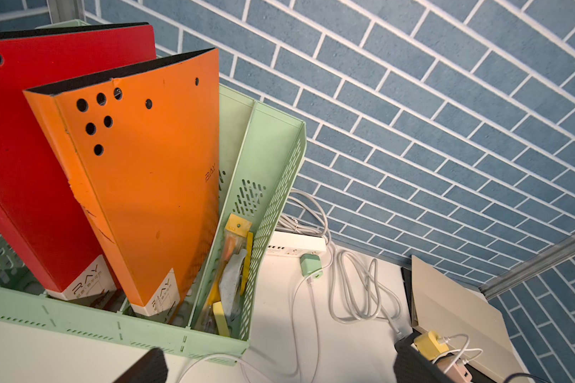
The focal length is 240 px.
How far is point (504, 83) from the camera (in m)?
0.41
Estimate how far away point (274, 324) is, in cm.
44.2
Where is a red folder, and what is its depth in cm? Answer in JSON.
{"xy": [2, 163], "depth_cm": 18.6}
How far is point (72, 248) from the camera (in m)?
0.27
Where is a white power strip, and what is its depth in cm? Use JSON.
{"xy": [287, 244], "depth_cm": 51.5}
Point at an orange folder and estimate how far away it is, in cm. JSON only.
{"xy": [130, 122], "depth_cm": 20.4}
